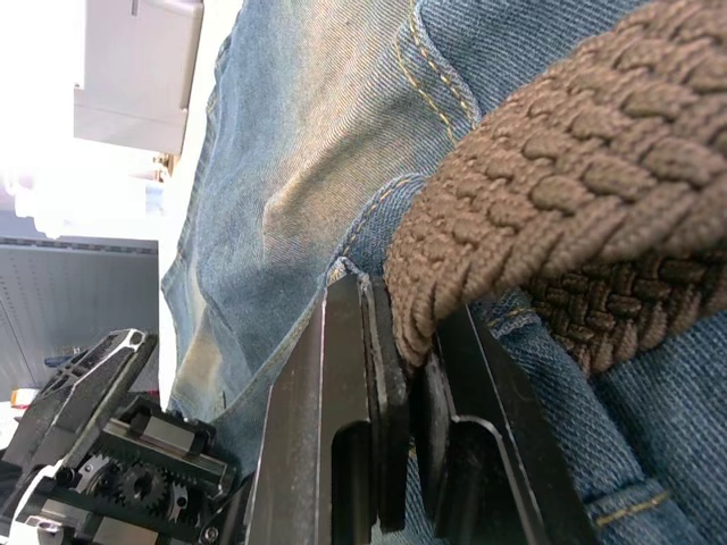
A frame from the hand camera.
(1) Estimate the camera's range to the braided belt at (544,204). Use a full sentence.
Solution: The scene depth at the braided belt at (544,204) is 56 mm.
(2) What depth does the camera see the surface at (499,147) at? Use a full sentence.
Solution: In this image, the depth of the surface at (499,147) is roughly 63 mm.
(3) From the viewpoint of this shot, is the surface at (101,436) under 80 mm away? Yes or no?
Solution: No
